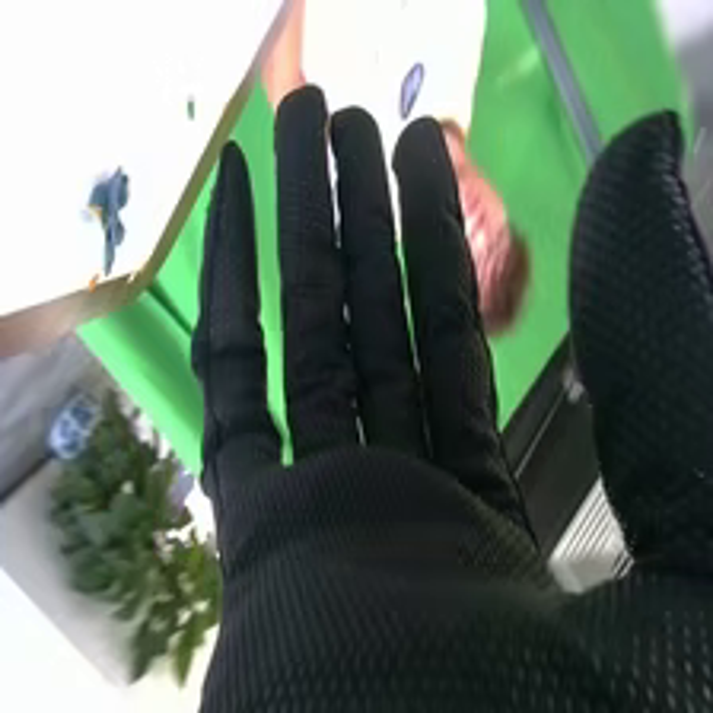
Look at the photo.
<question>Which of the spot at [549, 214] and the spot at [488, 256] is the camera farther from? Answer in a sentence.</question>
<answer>It would be the spot at [549, 214].</answer>
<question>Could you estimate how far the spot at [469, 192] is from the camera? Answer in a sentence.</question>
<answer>It's 30.4 inches away.</answer>
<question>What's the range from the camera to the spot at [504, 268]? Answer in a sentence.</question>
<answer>Its depth is about 31.7 inches.</answer>
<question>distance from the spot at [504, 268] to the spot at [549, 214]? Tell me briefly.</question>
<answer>Straight line: 29.7 inches.</answer>
